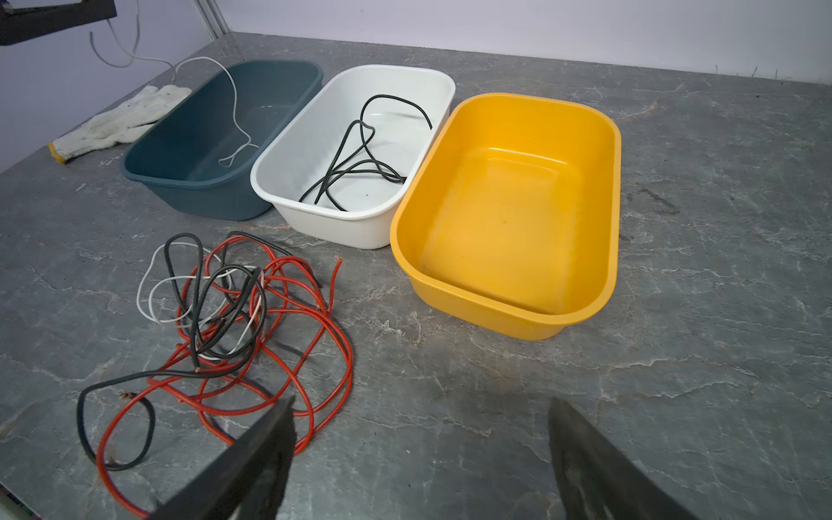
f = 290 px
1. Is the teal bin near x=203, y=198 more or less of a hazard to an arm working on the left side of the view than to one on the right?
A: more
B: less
A
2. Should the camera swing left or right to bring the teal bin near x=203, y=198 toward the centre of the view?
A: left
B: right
A
